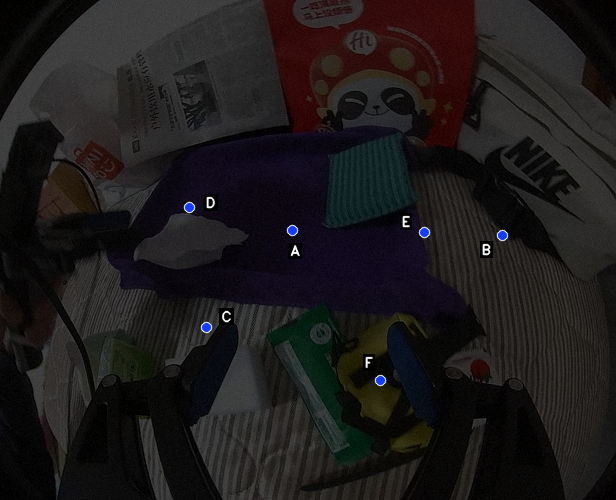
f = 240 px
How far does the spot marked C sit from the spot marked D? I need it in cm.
17.4
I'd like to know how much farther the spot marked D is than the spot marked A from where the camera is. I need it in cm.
5.0
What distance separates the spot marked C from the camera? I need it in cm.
20.0
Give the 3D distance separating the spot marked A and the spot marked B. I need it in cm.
23.9
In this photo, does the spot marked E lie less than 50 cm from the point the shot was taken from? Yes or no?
Yes
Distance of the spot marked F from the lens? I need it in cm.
14.1
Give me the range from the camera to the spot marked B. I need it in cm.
20.5
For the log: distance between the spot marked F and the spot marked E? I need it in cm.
15.1
